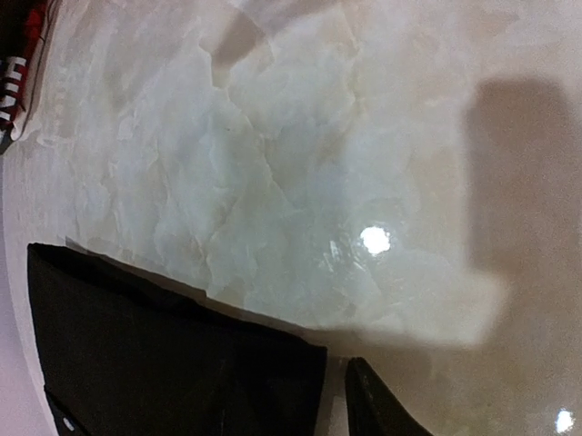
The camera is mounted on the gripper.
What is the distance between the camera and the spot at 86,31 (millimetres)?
190
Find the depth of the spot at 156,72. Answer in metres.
0.139
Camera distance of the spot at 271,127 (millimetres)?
107
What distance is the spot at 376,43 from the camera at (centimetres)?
8.7
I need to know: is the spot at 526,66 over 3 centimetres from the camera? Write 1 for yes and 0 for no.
1
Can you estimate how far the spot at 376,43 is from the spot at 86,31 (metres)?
0.243
